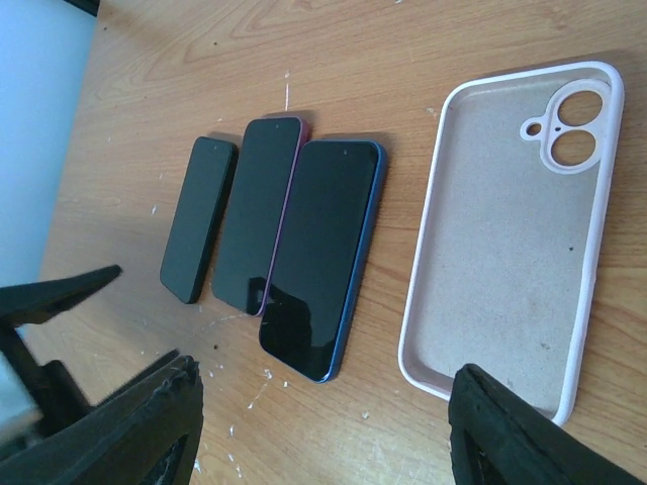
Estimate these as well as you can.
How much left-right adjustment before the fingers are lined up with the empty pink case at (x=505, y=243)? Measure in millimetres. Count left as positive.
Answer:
-80
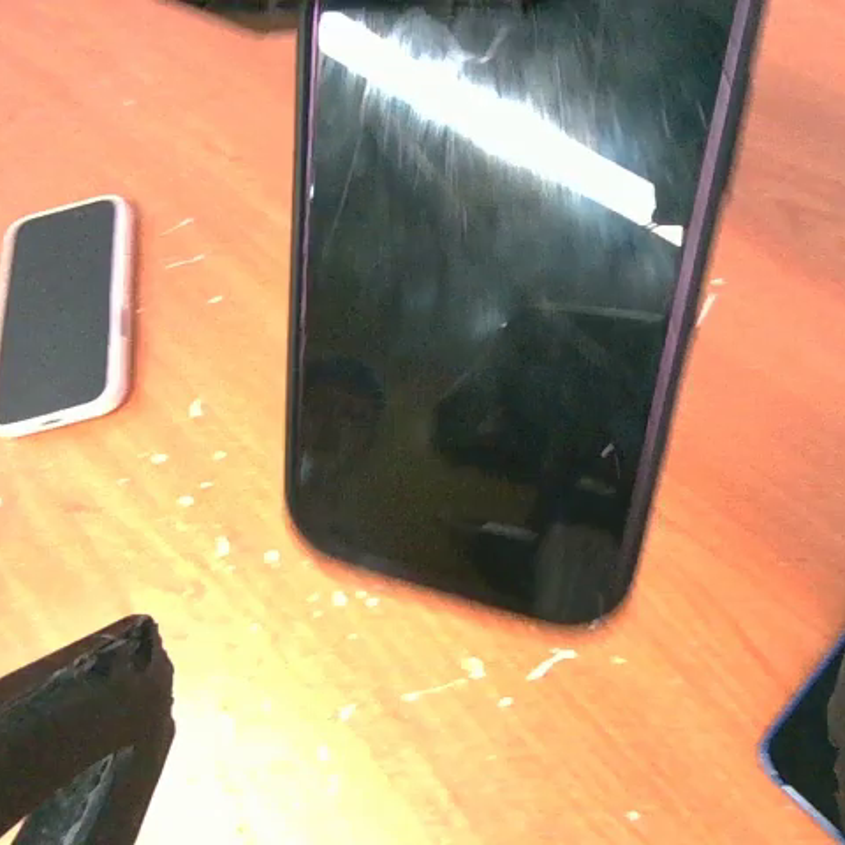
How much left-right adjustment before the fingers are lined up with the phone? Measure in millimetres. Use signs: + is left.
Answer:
2
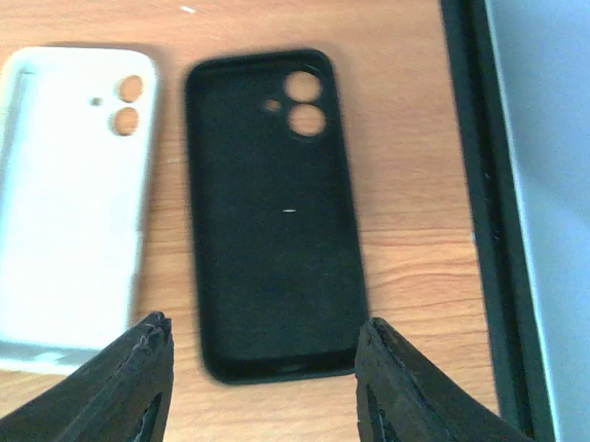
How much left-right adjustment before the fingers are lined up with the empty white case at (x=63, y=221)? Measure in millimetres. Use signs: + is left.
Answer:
98
